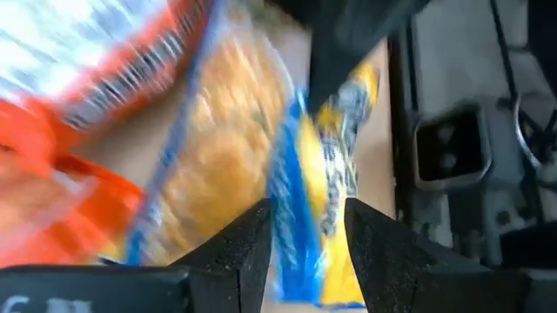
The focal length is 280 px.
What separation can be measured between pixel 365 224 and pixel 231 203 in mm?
55

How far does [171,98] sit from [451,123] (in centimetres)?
17.3

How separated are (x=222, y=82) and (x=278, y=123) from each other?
2.9 centimetres

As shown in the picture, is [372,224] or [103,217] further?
[103,217]

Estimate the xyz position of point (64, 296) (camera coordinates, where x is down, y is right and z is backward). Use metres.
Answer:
(0.018, -0.028, -0.036)

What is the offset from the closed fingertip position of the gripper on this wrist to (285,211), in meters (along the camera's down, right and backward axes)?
(0.002, -0.008, -0.007)

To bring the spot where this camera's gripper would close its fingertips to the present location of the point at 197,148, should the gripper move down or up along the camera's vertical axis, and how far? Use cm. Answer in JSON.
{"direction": "up", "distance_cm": 2.4}

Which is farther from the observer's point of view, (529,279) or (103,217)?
(103,217)

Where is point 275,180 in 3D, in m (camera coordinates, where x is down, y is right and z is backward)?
(0.009, -0.002, -0.118)

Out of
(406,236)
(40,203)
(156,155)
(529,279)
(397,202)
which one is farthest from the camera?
(397,202)

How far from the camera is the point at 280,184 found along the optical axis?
0.386 ft

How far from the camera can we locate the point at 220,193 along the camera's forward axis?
11.5 centimetres

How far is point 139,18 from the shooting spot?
0.386ft

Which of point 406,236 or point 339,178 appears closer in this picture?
point 406,236

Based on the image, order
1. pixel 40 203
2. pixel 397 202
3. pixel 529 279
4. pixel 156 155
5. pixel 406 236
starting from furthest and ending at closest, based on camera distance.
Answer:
pixel 397 202
pixel 156 155
pixel 40 203
pixel 406 236
pixel 529 279

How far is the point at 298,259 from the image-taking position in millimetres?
117

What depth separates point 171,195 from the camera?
0.113 meters

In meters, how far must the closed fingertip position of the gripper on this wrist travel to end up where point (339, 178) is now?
0.024

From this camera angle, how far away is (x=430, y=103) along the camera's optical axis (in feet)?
0.775

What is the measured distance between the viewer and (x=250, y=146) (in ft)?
0.388

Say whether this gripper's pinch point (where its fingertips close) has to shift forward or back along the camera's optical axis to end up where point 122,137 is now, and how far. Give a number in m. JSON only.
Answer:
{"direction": "forward", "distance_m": 0.030}

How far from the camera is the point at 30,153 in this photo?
0.336 ft

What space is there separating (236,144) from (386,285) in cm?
7.5

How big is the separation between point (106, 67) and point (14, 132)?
39 millimetres

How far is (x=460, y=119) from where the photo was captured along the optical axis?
0.176 metres

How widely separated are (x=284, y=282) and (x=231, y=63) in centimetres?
9.5

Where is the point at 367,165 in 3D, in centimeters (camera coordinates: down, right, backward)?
(0.4, 5.9, -19.1)
